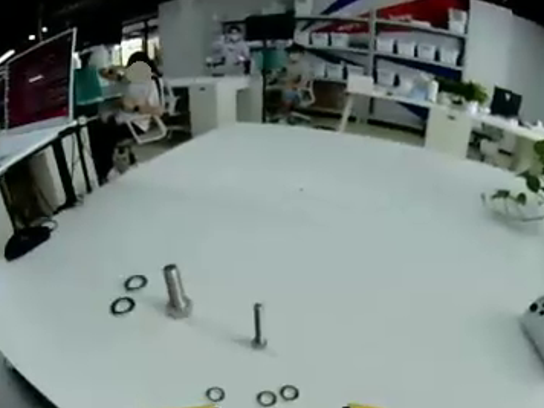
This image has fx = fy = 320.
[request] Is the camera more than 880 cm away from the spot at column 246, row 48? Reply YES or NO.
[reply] NO.
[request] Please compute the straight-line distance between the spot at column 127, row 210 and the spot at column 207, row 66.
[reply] Around 543.8 cm.
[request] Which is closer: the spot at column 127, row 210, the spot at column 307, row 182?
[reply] The spot at column 127, row 210.
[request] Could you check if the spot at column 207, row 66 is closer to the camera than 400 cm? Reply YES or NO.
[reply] NO.
